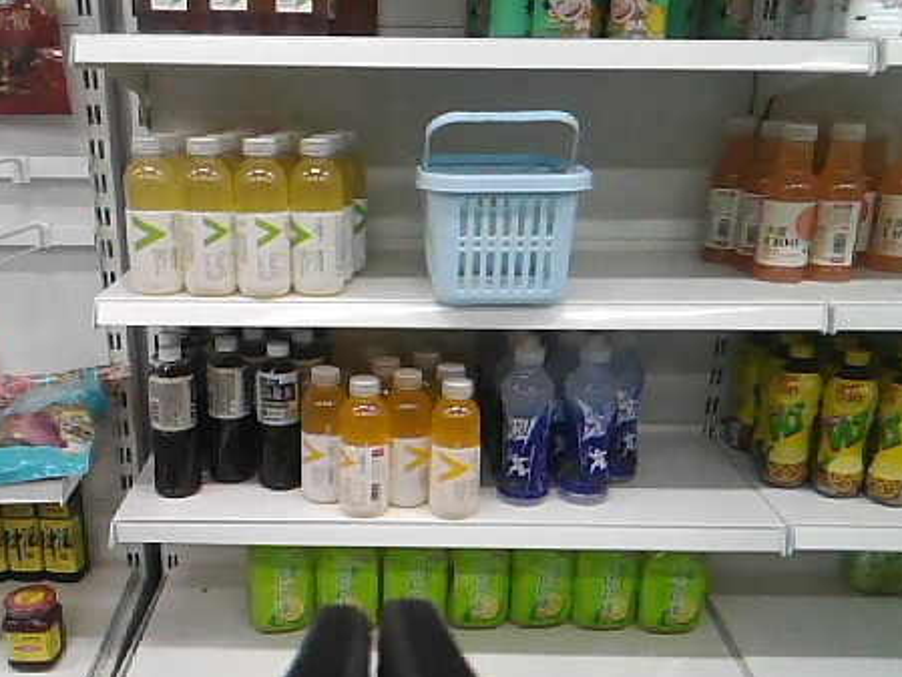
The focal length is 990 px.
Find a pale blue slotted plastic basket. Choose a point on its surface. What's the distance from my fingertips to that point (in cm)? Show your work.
Where the fingertips would meet: pixel (377, 673), depth ≈ 12.0 cm
Pale blue slotted plastic basket: pixel (501, 211), depth ≈ 112.4 cm
Forward = object depth - fingertip depth = 112.4 - 12.0 = 100.4 cm
Right of the fingertips ≈ 14.2 cm
Down from the fingertips ≈ -27.1 cm
Distance = sqrt(forward^2 + right^2 + down^2) = sqrt(100.4^2 + 14.2^2 + (-27.1)^2) = 105.0 cm
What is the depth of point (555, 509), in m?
1.352
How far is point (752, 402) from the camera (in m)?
1.512
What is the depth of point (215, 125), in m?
1.474
